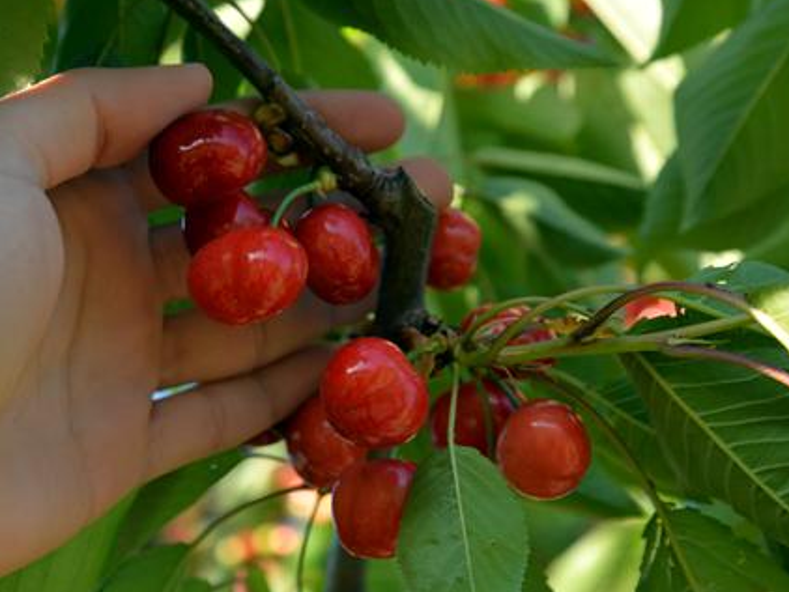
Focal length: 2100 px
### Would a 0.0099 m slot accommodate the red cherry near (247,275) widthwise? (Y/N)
N

